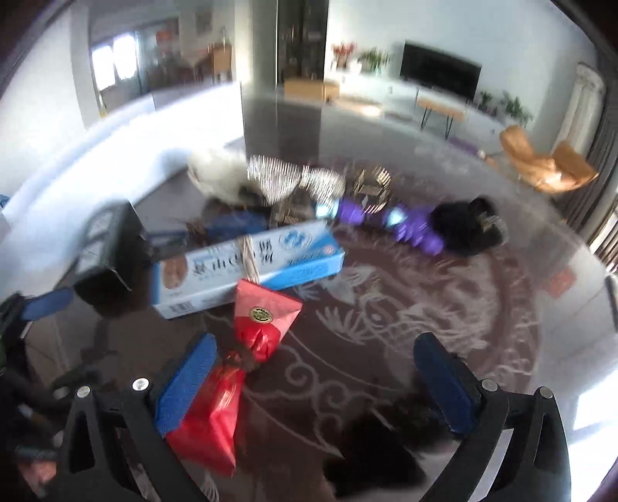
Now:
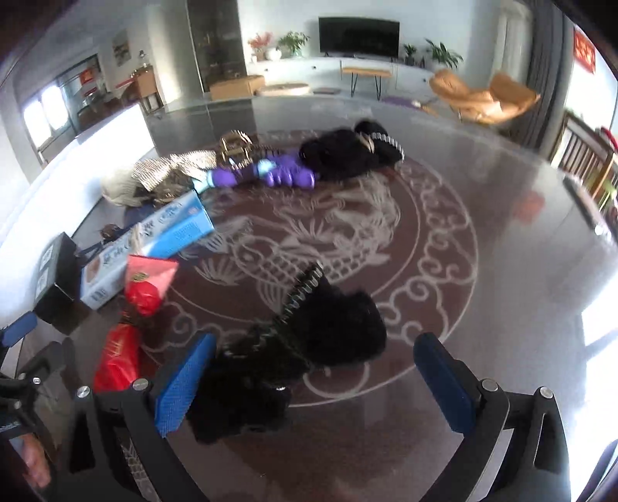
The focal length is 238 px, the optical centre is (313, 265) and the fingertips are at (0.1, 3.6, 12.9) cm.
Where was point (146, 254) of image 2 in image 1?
[263, 283]
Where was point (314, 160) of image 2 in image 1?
[446, 230]
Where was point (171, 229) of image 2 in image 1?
[300, 264]
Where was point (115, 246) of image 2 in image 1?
[212, 255]
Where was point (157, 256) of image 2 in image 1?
[273, 288]
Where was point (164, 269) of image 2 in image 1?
[289, 311]
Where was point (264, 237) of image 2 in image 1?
[392, 298]
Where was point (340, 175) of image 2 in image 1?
[460, 251]
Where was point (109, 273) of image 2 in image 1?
[206, 290]
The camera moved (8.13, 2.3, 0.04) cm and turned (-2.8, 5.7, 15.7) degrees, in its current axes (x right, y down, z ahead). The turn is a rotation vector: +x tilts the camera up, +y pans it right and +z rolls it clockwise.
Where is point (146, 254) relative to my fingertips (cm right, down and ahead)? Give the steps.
In image 1: (263, 283)
Lens distortion: too large to triangulate
Depth by eye: about 14.7 cm
Right of the camera: about -12.5 cm
Down from the camera: about -0.8 cm
Offset = (right, down, depth) - fingertips = (-12.5, -0.8, 14.7) - (0.1, 3.6, 12.9) = (-12.6, -4.4, 1.8) cm
Between the fingers? no
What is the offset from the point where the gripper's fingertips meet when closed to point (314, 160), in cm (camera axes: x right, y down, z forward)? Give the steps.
In image 1: (446, 230)
Lens distortion: too large to triangulate
Depth by eye: about 18.3 cm
Right of the camera: about 0.1 cm
Down from the camera: about -8.7 cm
Offset = (right, down, depth) - fingertips = (0.1, -8.7, 18.3) - (0.1, 3.6, 12.9) = (0.0, -12.3, 5.4) cm
Between the fingers? no
